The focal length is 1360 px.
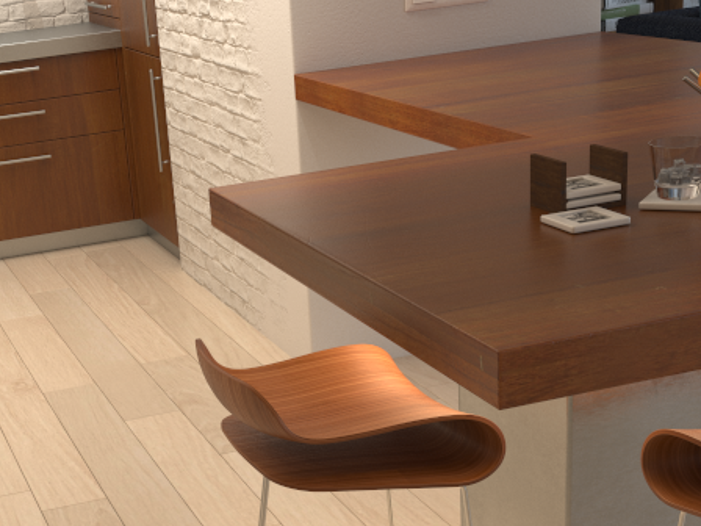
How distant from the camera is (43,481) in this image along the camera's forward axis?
3.59 meters

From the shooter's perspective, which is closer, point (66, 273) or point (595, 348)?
point (595, 348)

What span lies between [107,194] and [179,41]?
3.88ft

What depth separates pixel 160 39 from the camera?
17.7 feet

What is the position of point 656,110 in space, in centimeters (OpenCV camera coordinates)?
(63, -31, 303)

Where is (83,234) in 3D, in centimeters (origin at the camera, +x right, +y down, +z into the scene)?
(-120, -13, 616)

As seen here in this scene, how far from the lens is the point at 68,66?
5932 millimetres

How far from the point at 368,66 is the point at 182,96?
4.30ft

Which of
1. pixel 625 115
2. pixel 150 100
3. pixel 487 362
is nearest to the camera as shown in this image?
pixel 487 362

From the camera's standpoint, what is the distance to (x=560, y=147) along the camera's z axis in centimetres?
272

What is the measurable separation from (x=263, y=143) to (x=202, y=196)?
81 centimetres

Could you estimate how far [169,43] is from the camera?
5.27 meters

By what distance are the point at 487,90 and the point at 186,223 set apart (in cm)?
220

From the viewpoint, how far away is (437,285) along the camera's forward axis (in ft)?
6.13

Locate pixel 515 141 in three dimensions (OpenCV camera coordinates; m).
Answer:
(0.32, -0.23, 2.82)

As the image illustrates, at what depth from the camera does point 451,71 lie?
152 inches

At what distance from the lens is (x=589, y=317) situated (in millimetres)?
1698

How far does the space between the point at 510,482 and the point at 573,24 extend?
234 cm

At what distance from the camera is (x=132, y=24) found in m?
5.76

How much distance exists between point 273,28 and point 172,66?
3.88 feet

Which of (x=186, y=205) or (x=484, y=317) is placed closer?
(x=484, y=317)

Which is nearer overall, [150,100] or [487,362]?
[487,362]

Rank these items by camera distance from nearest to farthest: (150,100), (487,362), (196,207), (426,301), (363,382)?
(487,362), (426,301), (363,382), (196,207), (150,100)
